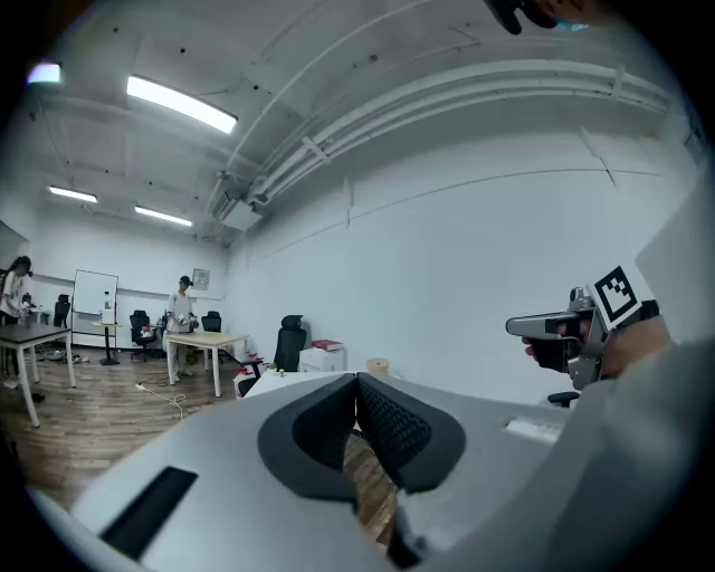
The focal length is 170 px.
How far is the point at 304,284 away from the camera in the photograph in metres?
2.04

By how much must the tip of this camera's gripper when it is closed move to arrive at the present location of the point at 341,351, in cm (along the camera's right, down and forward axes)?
(-16.3, 54.5, 142.1)

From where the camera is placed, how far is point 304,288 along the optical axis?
202.7cm

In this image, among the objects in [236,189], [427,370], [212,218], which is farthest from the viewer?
[212,218]

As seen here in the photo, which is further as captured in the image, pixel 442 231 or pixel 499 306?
pixel 442 231

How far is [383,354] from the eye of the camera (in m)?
1.34

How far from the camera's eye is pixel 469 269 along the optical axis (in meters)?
1.05

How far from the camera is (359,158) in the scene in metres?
1.84

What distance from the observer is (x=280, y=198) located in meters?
2.79

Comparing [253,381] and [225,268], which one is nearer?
[253,381]

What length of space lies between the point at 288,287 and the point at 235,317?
2397 mm

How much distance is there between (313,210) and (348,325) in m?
1.63

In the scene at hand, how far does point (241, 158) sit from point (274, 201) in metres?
1.01

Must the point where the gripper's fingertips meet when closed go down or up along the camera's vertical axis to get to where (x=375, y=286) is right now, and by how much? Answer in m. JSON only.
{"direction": "up", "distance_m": 0.064}

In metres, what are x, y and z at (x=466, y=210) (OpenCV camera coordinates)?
(0.828, -0.590, 1.100)

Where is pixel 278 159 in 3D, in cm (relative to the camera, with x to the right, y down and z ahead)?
(-116.9, -190.7, 202.1)

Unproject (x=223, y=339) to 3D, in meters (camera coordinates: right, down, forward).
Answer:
(-2.127, 0.818, 2.228)

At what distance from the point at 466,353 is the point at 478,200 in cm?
113.1

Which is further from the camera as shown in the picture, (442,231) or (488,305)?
(442,231)

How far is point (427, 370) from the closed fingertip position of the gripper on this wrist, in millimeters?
1263

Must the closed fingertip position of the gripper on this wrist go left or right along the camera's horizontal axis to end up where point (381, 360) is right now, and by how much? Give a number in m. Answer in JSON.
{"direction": "right", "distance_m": 0.167}

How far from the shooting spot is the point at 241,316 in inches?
125.48

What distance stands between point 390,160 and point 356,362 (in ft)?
6.90

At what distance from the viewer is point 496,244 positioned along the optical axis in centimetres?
96.2

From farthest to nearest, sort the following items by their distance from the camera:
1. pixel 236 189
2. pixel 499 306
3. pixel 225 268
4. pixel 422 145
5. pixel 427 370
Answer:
pixel 225 268, pixel 236 189, pixel 422 145, pixel 427 370, pixel 499 306

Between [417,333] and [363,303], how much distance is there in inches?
21.14

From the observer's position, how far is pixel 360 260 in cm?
159.7
